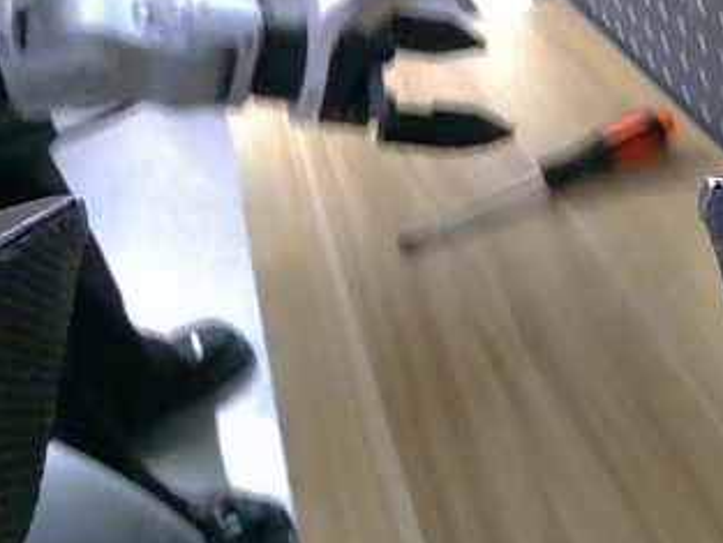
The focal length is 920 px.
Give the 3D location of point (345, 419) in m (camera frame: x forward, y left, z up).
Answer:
(0.463, 0.008, -0.072)

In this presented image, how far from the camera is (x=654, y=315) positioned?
18.36 inches

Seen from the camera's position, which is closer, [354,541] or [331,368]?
[354,541]

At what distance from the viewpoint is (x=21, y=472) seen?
0.270 ft

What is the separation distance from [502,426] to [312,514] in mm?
95

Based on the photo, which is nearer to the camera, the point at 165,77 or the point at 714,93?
the point at 165,77

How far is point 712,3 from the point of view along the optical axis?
0.52 m

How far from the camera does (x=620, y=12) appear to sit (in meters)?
0.65

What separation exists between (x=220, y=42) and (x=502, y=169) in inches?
8.30

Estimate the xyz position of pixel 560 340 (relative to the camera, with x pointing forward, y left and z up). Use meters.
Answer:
(0.469, -0.098, -0.033)

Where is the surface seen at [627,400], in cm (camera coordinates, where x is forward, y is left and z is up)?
(43.3, -12.0, -5.8)

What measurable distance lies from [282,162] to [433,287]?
6.97 inches

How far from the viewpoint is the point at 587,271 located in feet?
1.63

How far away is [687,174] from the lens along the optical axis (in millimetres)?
535

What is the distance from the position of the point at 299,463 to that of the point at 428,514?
7.1cm

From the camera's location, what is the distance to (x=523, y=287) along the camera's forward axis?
0.50 metres

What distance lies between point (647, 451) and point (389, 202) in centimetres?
23.2

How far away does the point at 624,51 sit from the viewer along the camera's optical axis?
2.188 feet

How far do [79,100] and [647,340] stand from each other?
308mm

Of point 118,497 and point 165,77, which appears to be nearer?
point 165,77

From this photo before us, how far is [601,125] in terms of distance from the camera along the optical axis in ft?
1.92
